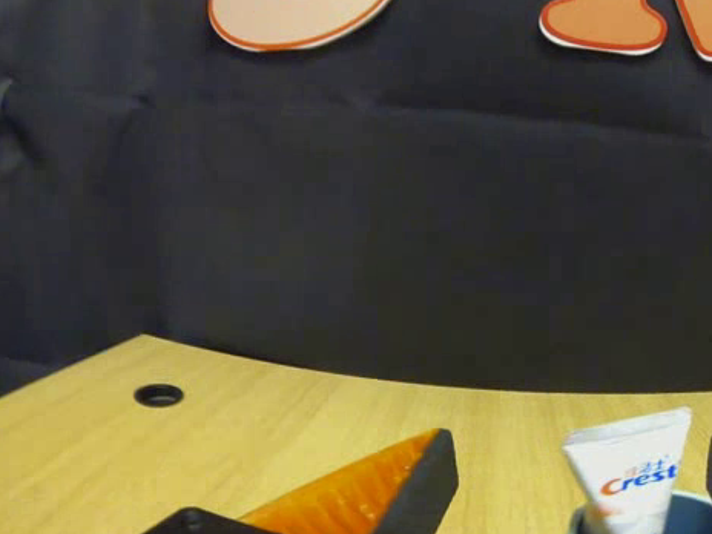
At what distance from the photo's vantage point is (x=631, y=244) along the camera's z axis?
426 mm

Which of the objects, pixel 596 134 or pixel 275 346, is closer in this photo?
pixel 596 134

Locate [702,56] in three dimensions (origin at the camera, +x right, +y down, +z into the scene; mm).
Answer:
(307, -233, 336)

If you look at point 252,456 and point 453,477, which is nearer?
point 453,477

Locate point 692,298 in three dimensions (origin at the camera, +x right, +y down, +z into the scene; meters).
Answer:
(0.335, 0.043, 0.410)

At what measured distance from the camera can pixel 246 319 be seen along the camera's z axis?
583 mm

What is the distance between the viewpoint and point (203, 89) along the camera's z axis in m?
0.526

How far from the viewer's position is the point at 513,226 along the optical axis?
460 mm

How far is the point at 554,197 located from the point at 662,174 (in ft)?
0.368

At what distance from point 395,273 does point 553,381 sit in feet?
0.696

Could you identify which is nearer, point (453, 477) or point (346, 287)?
point (453, 477)

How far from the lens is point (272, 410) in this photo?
0.474 m

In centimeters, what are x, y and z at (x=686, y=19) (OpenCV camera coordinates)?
(28.7, -27.3, 32.8)

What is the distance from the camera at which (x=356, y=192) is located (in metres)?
0.503

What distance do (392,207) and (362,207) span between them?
0.031 metres

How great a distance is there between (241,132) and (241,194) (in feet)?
0.245

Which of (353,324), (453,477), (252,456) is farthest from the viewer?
(353,324)

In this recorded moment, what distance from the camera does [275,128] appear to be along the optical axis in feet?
1.678

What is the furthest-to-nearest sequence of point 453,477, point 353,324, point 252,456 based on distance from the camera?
point 353,324 → point 252,456 → point 453,477

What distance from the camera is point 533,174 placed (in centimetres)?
43.9

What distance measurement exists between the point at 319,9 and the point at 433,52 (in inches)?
5.48

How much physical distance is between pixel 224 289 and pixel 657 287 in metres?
0.486

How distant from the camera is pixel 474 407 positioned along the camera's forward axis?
47.0 cm
